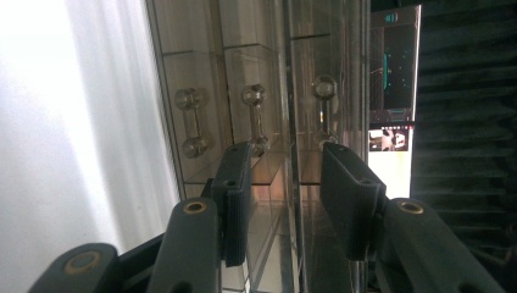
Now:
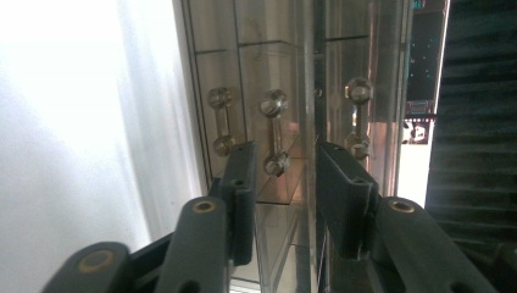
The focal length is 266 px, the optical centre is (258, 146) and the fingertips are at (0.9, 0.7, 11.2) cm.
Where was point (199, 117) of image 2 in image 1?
[168, 121]
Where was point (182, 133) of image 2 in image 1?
[151, 137]
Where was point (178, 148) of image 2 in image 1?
[148, 152]
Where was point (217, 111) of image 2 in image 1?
[185, 112]
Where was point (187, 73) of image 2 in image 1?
[154, 76]
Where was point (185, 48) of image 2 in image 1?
[152, 50]
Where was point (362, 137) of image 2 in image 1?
[329, 133]
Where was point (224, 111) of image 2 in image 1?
[193, 112]
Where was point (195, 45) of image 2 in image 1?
[162, 47]
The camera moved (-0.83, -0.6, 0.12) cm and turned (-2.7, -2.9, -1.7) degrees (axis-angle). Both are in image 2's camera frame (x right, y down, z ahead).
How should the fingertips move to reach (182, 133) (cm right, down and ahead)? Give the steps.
Same point in image 1: (151, 137)
Lens distortion: small
With the camera's turn undone = (151, 137) rotated by (2.7, 2.9, 1.7) degrees = (167, 122)
Shift in x = 167 - 182 = -15 px
Pixels from centre = 167 - 258 = -91 px
Depth = (focal length * move right - pixels from centre * move ahead) / shift = (266 * (-0.83) - (-91) * 0.12) / (-15) = (-220.78 - (-10.92)) / (-15) = -209.86 / (-15) = 14.0 cm
Right of the camera = (x - centre x) * depth / focal length = (182 - 258) * 14.0 / 266 = -4.0 cm
Down from the camera = (y - centre y) * depth / focal length = (133 - 146) * 14.0 / 266 = -0.7 cm
From the fingertips = (right, down, depth) - fingertips = (-4.0, -0.7, 14.0) - (0.9, 0.7, 11.2) = (-4.9, -1.4, 2.8) cm
Between the fingers? no
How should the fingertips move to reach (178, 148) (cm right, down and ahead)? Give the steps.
Same point in image 1: (148, 152)
Lens distortion: small
With the camera's turn undone = (148, 152) rotated by (2.7, 2.9, 1.7) degrees = (163, 136)
Shift in x = 163 - 178 = -15 px
Pixels from centre = 163 - 258 = -95 px
Depth = (focal length * move right - pixels from centre * move ahead) / shift = (266 * (-0.83) - (-95) * 0.12) / (-15) = (-220.78 - (-11.4)) / (-15) = -209.38 / (-15) = 14.0 cm
Right of the camera = (x - centre x) * depth / focal length = (178 - 258) * 14.0 / 266 = -4.2 cm
Down from the camera = (y - centre y) * depth / focal length = (148 - 146) * 14.0 / 266 = 0.1 cm
From the fingertips = (right, down, depth) - fingertips = (-4.2, 0.1, 14.0) - (0.9, 0.7, 11.2) = (-5.1, -0.6, 2.8) cm
Between the fingers? no
